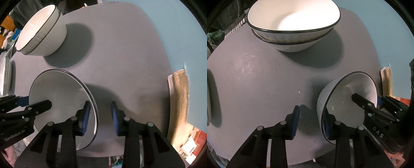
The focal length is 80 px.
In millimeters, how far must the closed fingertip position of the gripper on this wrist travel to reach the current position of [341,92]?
66

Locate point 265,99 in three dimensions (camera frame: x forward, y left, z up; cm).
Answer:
(11.5, 7.4, -2.1)

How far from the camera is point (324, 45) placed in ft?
0.424

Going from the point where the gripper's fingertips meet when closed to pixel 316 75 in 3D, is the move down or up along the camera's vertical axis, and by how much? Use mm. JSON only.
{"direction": "up", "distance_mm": 54}

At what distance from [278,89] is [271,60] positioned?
4.9 cm

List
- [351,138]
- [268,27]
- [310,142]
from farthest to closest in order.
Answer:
[310,142] → [268,27] → [351,138]

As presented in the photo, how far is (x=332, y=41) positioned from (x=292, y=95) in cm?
12.5

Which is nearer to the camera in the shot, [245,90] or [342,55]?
[245,90]

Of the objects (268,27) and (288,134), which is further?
(268,27)

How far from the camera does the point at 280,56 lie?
4.56 inches

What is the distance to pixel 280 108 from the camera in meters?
0.122

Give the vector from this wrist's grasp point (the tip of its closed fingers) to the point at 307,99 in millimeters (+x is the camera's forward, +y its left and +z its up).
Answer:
(-1, 4, 15)

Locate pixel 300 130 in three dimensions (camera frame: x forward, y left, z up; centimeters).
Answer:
(13.1, 1.8, -8.0)

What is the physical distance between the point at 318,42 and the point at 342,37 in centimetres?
6.2

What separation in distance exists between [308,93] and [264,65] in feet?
0.284

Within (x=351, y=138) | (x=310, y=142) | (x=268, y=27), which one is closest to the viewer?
(x=351, y=138)

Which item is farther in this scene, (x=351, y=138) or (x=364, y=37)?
(x=364, y=37)

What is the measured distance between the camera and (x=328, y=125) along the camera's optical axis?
74 mm

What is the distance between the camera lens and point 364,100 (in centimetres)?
11.4

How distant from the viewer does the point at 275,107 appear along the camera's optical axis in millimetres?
119

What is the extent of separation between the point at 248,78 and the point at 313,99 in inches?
4.71

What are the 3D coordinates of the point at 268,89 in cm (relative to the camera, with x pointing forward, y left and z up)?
(11.6, 6.6, -0.3)

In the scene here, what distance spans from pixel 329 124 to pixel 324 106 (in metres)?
0.022

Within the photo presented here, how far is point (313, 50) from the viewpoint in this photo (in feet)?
0.413

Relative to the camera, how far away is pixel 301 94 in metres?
0.127

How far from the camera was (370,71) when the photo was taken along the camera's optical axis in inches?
6.23

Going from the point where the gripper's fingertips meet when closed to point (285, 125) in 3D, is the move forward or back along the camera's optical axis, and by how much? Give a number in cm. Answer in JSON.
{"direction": "back", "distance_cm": 5.9}
